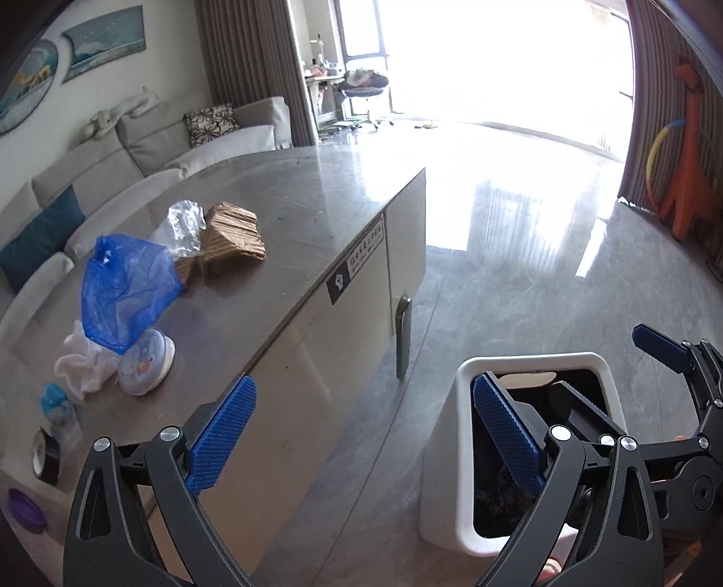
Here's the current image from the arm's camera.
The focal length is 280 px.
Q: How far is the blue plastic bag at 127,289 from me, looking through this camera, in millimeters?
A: Depth: 138 mm.
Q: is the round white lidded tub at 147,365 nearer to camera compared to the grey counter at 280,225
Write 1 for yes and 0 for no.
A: 1
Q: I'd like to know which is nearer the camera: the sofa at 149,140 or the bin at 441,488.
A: The bin, it seems.
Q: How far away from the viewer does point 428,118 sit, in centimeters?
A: About 290 cm.
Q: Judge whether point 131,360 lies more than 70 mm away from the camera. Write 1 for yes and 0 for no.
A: 1
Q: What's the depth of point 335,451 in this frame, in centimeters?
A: Depth: 48 cm.
